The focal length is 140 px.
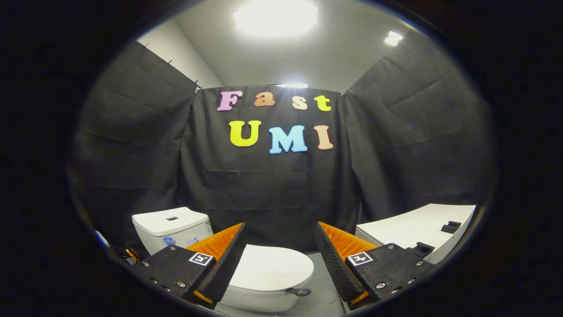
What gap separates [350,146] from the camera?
1319mm

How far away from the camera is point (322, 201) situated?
1257mm

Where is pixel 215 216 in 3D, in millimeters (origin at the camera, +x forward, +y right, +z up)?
(1073, -617, -519)

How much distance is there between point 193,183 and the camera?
1074mm

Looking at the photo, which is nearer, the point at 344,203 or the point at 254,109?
the point at 344,203

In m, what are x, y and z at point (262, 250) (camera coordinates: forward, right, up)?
(0.526, -0.106, -0.436)

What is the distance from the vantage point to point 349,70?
223.4cm

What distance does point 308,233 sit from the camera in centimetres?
117.0

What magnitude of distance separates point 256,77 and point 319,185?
314.9cm

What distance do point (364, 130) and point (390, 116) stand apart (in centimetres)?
33.6

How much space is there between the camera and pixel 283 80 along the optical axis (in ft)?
9.389

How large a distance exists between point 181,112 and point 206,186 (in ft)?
3.113

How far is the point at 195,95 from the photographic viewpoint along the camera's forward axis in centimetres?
132.0

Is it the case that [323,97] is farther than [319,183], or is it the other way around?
[323,97]

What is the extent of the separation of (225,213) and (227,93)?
152.6cm

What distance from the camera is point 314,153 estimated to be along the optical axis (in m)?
1.361

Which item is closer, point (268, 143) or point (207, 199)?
point (207, 199)

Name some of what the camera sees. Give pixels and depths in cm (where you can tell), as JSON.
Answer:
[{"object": "cistern", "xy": [171, 226]}, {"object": "toilet lid", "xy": [270, 267], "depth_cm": 39.3}, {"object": "bowl", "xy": [257, 300]}, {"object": "pale counter", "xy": [413, 229]}]
